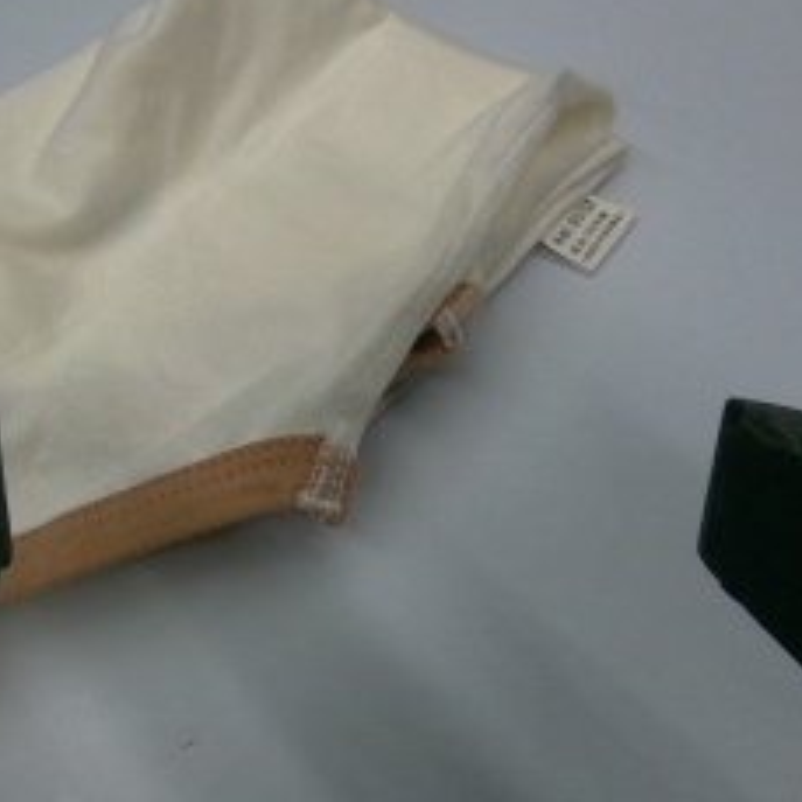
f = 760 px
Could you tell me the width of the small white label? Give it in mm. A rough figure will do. 13 mm
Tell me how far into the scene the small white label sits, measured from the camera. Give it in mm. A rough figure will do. 168 mm
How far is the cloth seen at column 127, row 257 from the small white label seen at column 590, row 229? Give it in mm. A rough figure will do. 107 mm
